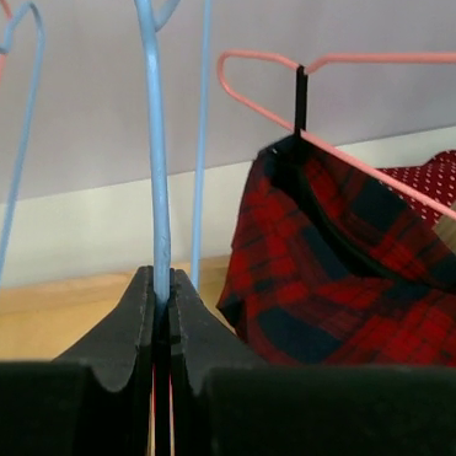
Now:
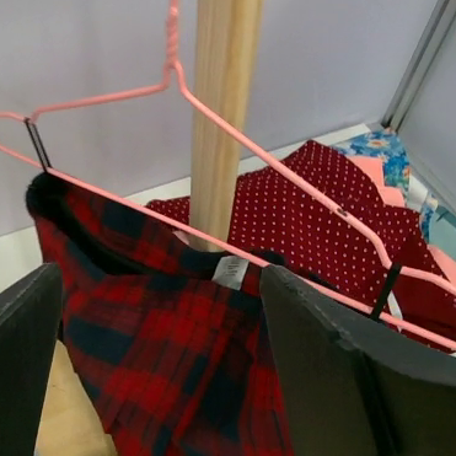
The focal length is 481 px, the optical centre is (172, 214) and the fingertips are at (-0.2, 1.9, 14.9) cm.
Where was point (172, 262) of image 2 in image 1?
[418, 267]
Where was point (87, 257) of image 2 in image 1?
[331, 250]
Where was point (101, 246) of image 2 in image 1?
[340, 236]
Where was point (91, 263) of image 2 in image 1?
[335, 259]
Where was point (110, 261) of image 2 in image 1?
[351, 257]
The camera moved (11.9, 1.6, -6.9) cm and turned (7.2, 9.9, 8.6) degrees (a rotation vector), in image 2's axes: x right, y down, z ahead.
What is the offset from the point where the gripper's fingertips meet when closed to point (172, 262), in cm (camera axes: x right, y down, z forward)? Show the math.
In image 1: (418, 267)
Lens distortion: small
Corrected for the turn = (418, 267) rotated by (-7.2, -9.9, -8.6) degrees = (333, 294)
Disparity in x = 333 - 172 = 161 px
Pixels from centre = 333 - 172 = 161 px
Depth = (focal length * move right - pixels from centre * move ahead) / disparity = (481 * 11.9 - 161 * (-6.9)) / 161 = (5723.9 - (-1110.9)) / 161 = 6834.8 / 161 = 42.5 cm
Right of the camera = (x - centre x) * depth / focal length = (172 - 172) * 42.5 / 481 = 0.0 cm
Down from the camera = (y - centre y) * depth / focal length = (262 - 214) * 42.5 / 481 = 4.2 cm
From the fingertips = (right, down, depth) - fingertips = (0.0, 4.2, 42.5) - (-0.2, 1.9, 14.9) = (0.2, 2.3, 27.6) cm
Between the fingers? no
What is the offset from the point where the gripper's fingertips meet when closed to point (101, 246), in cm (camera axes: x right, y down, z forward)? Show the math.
In image 1: (340, 236)
Lens distortion: small
Corrected for the turn = (340, 236) rotated by (-7.2, -9.9, -8.6) degrees = (258, 276)
Disparity in x = 258 - 101 = 157 px
Pixels from centre = 258 - 172 = 86 px
Depth = (focal length * move right - pixels from centre * move ahead) / disparity = (481 * 11.9 - 86 * (-6.9)) / 157 = (5723.9 - (-593.4)) / 157 = 6317.3 / 157 = 40.2 cm
Right of the camera = (x - centre x) * depth / focal length = (101 - 172) * 40.2 / 481 = -5.9 cm
Down from the camera = (y - centre y) * depth / focal length = (246 - 214) * 40.2 / 481 = 2.7 cm
From the fingertips = (right, down, depth) - fingertips = (-5.9, 2.7, 40.2) - (-0.2, 1.9, 14.9) = (-5.7, 0.8, 25.3) cm
Between the fingers? no
